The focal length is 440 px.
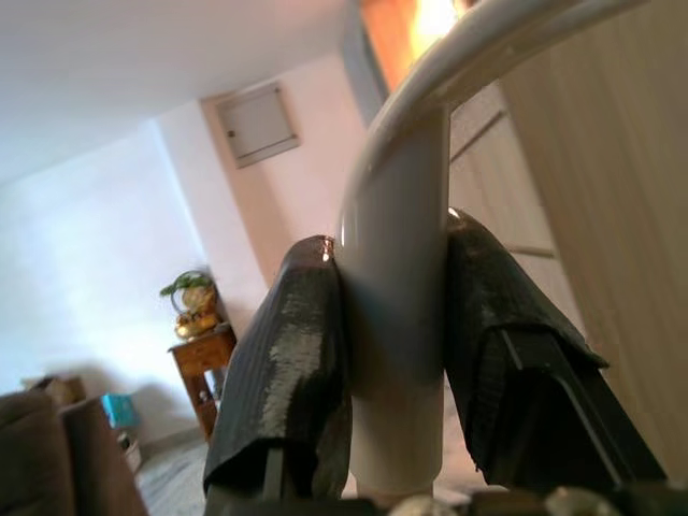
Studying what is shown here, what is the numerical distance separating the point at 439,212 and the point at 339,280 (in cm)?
2.1

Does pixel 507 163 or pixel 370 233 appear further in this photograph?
pixel 507 163

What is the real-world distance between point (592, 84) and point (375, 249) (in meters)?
0.92

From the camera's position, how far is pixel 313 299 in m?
0.07

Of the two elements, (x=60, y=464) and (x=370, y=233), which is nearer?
(x=370, y=233)

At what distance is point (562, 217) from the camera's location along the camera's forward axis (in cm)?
82.0

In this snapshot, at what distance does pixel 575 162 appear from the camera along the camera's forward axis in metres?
0.81

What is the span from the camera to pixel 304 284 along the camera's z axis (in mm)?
68

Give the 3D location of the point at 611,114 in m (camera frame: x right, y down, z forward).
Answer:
(0.493, -0.259, 0.803)

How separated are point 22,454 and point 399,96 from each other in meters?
1.02

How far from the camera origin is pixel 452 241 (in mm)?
75

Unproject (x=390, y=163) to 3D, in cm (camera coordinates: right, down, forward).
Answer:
(0.7, -1.4, 6.8)

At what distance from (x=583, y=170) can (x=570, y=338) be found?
0.88 meters

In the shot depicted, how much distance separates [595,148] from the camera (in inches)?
31.85

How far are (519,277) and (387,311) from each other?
2.2 centimetres

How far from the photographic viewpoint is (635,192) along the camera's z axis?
0.81 metres

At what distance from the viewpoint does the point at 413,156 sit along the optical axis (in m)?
0.07

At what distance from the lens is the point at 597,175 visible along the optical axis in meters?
0.81

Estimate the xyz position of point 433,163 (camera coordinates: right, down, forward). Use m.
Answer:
(0.014, -0.014, 0.069)

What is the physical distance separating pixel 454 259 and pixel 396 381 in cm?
2.5

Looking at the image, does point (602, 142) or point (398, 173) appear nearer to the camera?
point (398, 173)
